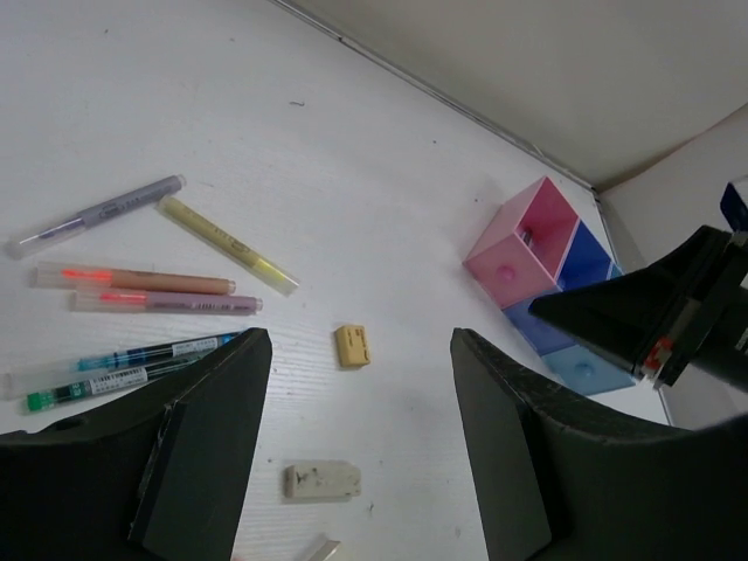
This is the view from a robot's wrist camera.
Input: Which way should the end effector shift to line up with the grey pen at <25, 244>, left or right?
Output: Left.
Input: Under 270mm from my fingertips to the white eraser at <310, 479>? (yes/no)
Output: Yes.
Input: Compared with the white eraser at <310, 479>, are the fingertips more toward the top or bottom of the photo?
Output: Top.
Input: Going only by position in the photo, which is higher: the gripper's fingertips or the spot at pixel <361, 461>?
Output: The gripper's fingertips.
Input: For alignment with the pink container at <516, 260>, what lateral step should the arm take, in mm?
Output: 155mm to the right.
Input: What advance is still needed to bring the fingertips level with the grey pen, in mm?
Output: 109mm.
